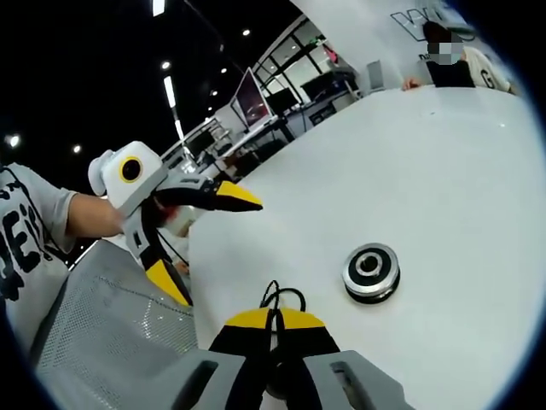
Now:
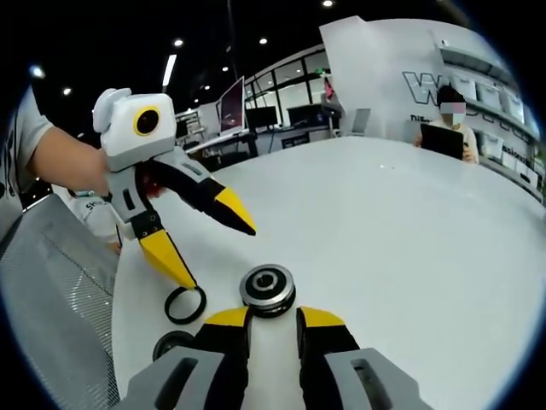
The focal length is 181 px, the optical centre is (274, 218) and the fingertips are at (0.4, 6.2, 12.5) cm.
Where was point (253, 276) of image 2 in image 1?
[356, 260]
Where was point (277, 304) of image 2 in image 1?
[388, 287]
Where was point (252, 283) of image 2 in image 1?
[356, 268]
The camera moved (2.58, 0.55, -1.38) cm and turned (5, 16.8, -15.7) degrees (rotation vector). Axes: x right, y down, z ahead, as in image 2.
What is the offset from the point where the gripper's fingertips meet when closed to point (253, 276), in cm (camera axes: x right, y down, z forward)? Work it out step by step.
In image 1: (356, 260)
Lens distortion: too large to triangulate
Depth by eye ≈ 13.8 cm
Right of the camera ≈ -1.6 cm
Down from the camera ≈ 4.6 cm
From the fingertips = (right, down, depth) - fingertips = (-1.6, 4.6, 13.8) - (0.4, 6.2, 12.5) = (-2.0, -1.6, 1.3) cm
Would the fingertips close on that exact spot? maybe
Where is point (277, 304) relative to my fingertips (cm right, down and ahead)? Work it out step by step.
In image 1: (388, 287)
Lens distortion: too large to triangulate
Depth by eye ≈ 11.7 cm
Right of the camera ≈ 0.2 cm
Down from the camera ≈ 6.1 cm
From the fingertips = (right, down, depth) - fingertips = (0.2, 6.1, 11.7) - (0.4, 6.2, 12.5) = (-0.2, -0.1, -0.8) cm
Would the fingertips close on that exact spot? yes
